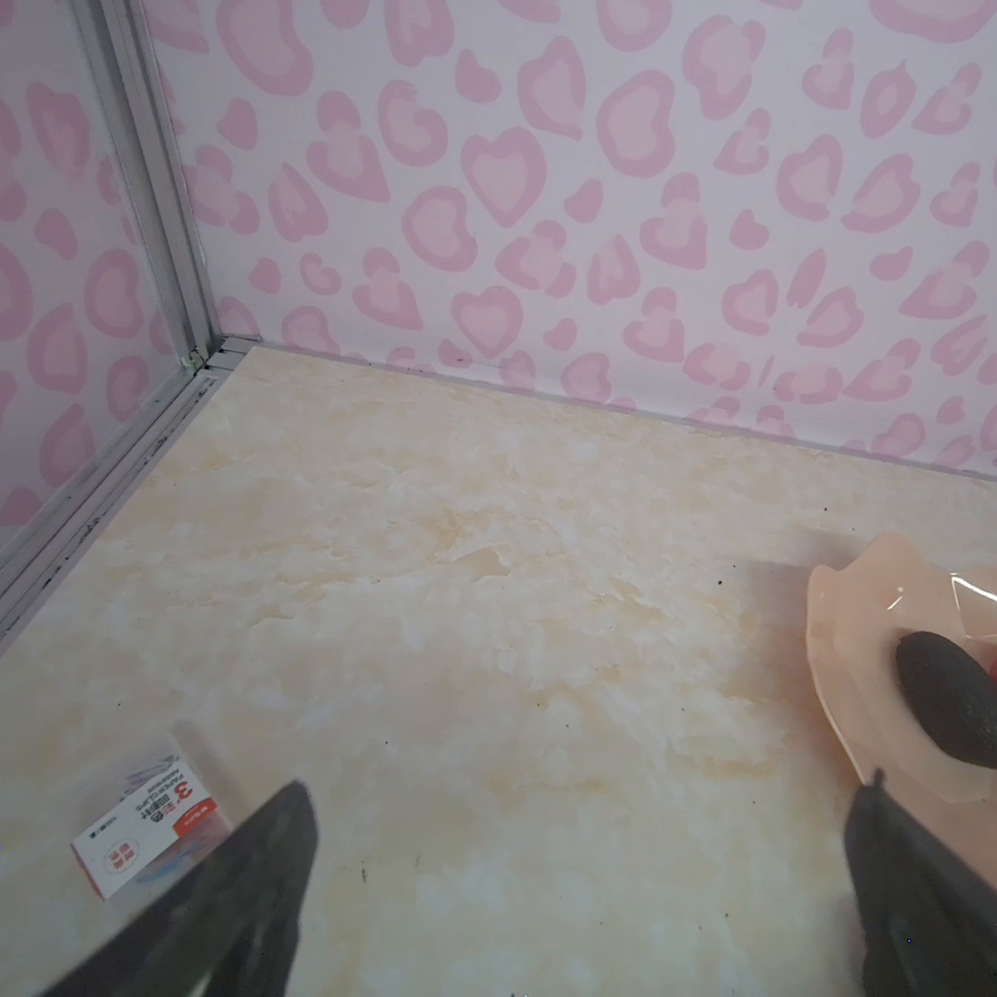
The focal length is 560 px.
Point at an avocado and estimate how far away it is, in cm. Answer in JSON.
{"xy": [964, 708], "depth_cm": 37.0}
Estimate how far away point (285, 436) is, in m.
0.485
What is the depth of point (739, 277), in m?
0.548
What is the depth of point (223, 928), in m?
0.071
